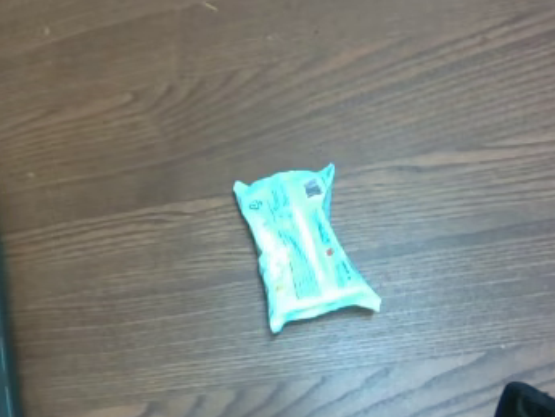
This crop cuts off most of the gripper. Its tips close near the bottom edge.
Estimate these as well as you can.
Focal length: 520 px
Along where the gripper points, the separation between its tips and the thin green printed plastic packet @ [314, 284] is 25.9cm.
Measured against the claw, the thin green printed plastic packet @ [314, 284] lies right.
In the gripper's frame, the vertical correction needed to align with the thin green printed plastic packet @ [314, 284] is 13.7cm down.
